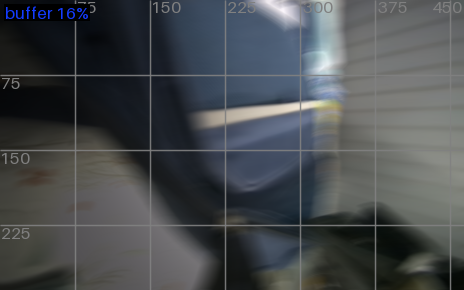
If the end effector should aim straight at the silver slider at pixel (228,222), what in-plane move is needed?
left 1 millimeter; up 21 millimeters
